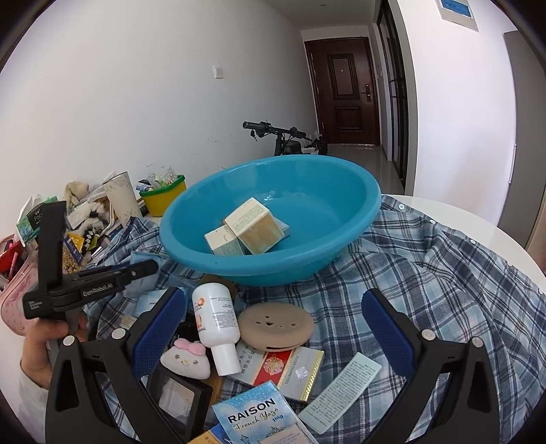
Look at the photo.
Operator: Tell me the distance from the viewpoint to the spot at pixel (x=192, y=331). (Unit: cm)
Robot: 19.3 centimetres
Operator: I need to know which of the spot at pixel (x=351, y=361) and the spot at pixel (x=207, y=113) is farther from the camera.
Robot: The spot at pixel (x=207, y=113)
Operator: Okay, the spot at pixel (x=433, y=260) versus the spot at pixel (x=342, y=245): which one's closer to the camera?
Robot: The spot at pixel (x=342, y=245)
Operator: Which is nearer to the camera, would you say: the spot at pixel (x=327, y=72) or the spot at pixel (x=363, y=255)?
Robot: The spot at pixel (x=363, y=255)
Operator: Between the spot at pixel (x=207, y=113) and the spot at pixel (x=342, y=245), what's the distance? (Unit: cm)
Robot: 124.0 centimetres
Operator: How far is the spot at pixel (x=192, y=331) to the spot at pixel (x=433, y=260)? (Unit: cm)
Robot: 33.1 centimetres
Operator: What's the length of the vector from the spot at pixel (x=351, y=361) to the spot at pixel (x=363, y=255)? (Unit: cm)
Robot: 14.8 centimetres
